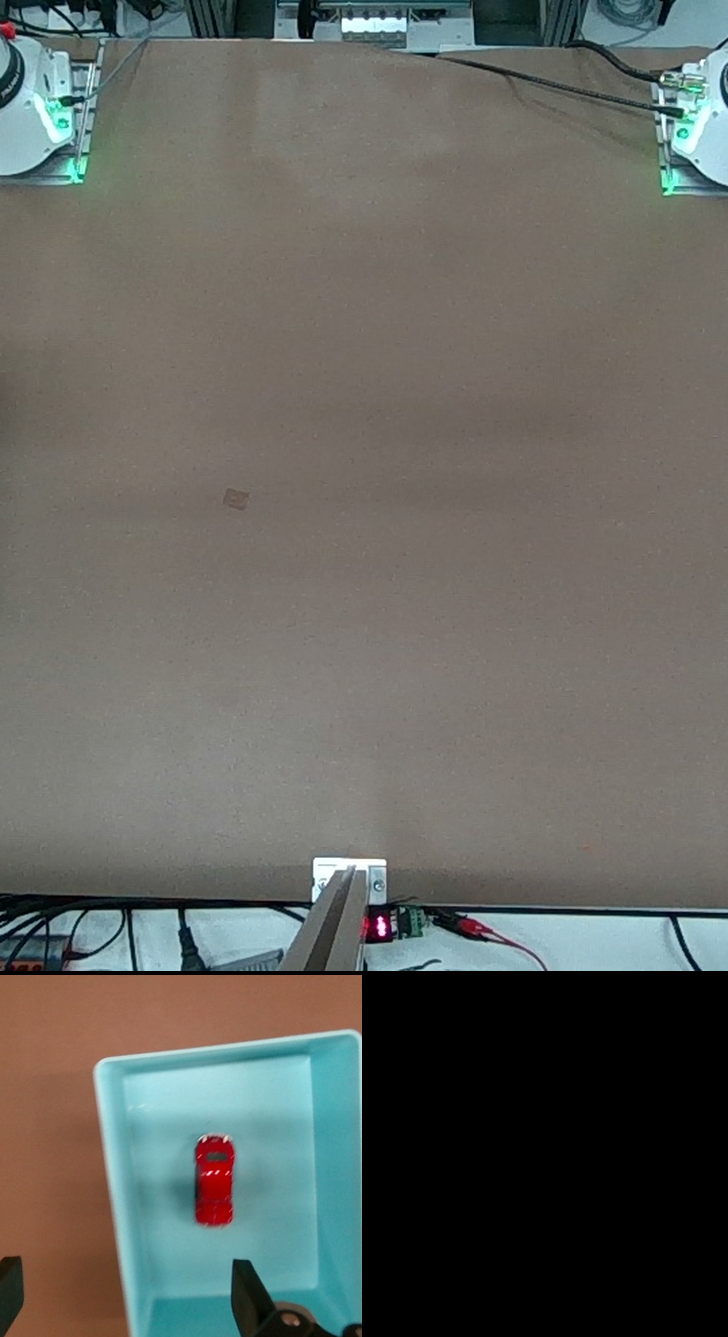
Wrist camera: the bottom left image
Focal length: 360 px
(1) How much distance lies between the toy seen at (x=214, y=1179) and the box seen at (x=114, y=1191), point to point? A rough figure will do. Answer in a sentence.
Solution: It's about 0.12 metres.
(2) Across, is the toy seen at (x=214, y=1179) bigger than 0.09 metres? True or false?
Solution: false
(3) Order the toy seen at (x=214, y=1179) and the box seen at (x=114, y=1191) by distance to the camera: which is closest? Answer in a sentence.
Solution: It looks like the box is nearer.
